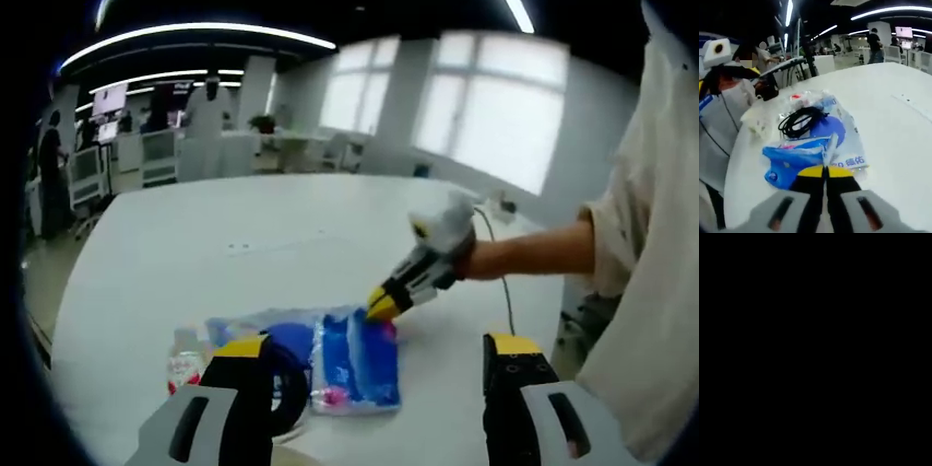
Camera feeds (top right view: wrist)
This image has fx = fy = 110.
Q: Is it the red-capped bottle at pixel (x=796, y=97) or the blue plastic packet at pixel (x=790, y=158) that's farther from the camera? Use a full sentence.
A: Out of the red-capped bottle at pixel (x=796, y=97) and the blue plastic packet at pixel (x=790, y=158), the one further from the camera is the red-capped bottle.
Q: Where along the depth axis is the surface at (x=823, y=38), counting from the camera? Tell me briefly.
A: The surface at (x=823, y=38) is at a depth of 454.3cm.
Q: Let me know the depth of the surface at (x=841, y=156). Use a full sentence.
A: Looking through the camera, the surface at (x=841, y=156) is about 16.2cm away.
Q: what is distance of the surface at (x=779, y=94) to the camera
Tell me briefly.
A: From the lens, the surface at (x=779, y=94) is about 53.9cm away.
